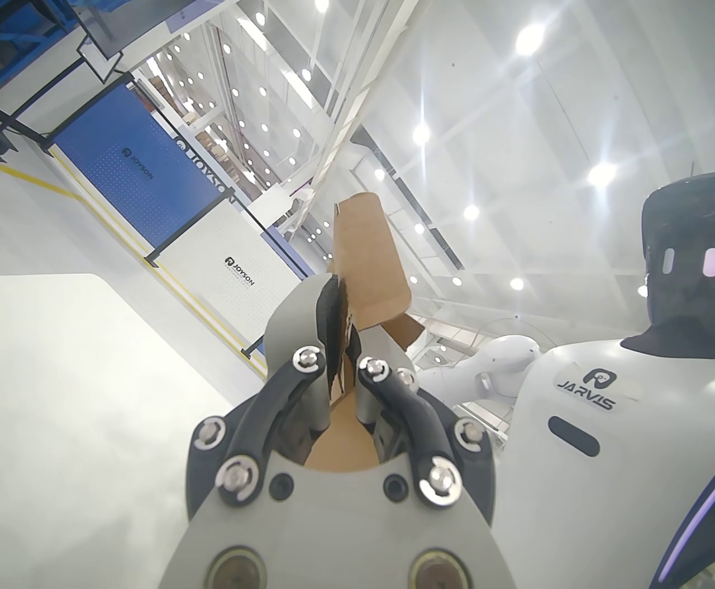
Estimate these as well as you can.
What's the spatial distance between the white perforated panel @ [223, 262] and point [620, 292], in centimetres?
Around 533.8 cm.
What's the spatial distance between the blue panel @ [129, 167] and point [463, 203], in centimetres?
Around 463.9 cm.
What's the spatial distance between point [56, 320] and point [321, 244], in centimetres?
Around 765.1 cm.
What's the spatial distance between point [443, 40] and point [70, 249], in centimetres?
Around 415.6 cm.
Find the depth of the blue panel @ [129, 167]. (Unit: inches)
Around 100.0 in.
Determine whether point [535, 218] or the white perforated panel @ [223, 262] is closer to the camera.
The white perforated panel @ [223, 262].
